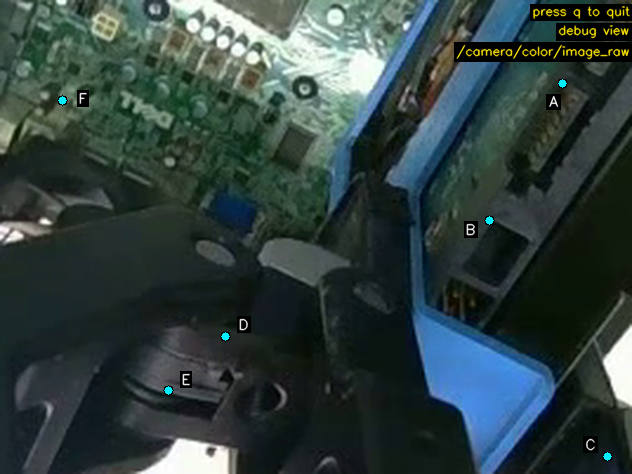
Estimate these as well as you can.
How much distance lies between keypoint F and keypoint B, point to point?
14.7 inches.

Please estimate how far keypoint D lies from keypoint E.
0.3 inches.

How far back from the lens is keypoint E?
4.2 inches.

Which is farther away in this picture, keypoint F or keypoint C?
Keypoint F.

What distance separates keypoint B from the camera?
4.8 inches.

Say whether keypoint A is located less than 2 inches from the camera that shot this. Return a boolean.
False

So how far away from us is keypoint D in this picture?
4.2 inches.

